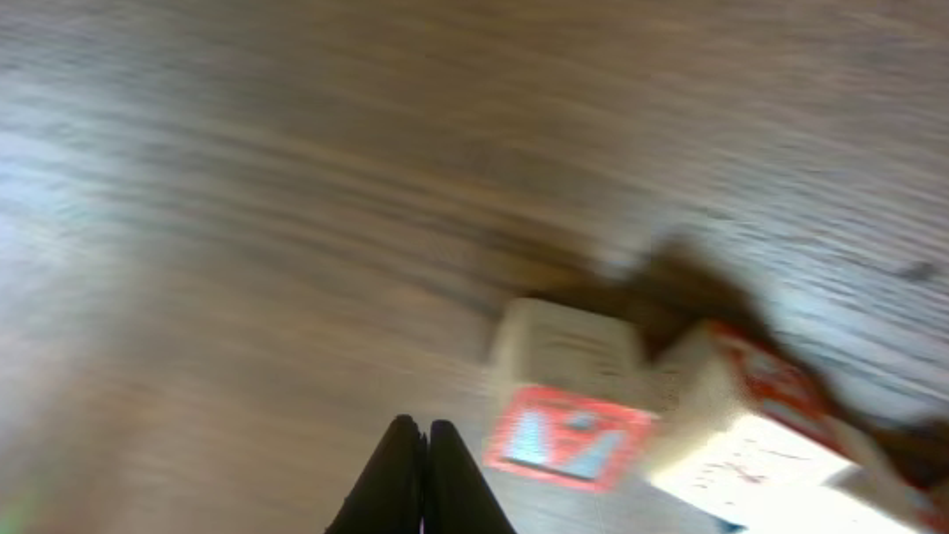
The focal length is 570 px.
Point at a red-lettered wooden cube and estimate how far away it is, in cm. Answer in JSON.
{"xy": [572, 427], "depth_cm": 12.5}
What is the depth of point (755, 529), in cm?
13.4
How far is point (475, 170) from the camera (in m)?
0.129
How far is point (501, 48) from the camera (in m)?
0.115
